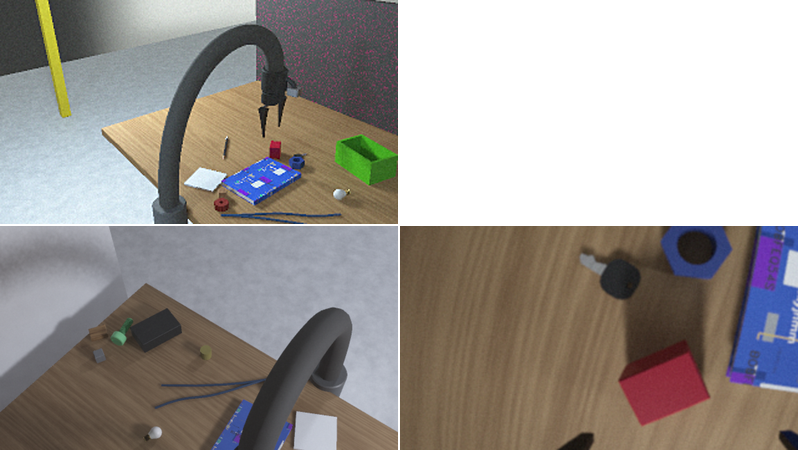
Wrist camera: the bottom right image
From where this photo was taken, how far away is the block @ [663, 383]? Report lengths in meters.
Around 0.177 m
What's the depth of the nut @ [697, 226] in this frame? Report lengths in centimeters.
Around 18.0 cm
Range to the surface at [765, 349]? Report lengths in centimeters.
Around 18.5 cm
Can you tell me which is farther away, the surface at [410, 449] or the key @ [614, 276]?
The surface at [410, 449]
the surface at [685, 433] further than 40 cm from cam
No
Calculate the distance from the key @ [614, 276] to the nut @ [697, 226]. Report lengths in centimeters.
Around 6.3 cm
